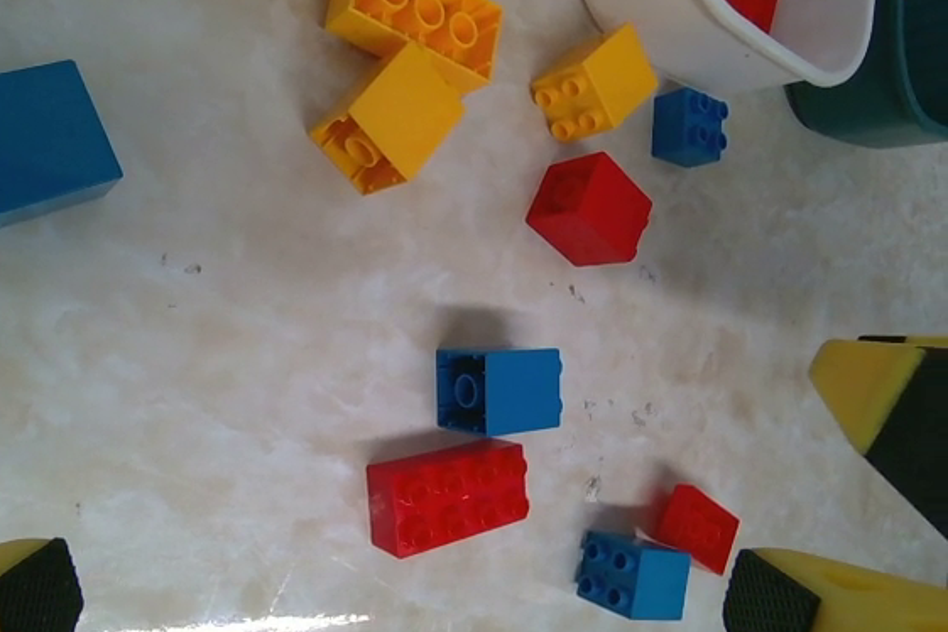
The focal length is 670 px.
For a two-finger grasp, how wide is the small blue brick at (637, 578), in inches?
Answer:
The width across the small blue brick at (637, 578) works out to 1.3in.
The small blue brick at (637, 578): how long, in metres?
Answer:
The estimate for the length of the small blue brick at (637, 578) is 0.050m.
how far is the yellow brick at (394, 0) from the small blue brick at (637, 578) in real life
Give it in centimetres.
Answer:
The yellow brick at (394, 0) lies at a distance from the small blue brick at (637, 578) of about 25.8cm.
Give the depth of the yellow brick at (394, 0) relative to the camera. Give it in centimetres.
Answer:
From the lens, the yellow brick at (394, 0) is about 23.8cm away.
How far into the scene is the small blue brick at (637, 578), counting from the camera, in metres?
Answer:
The z-distance from the camera to the small blue brick at (637, 578) is 0.293m.
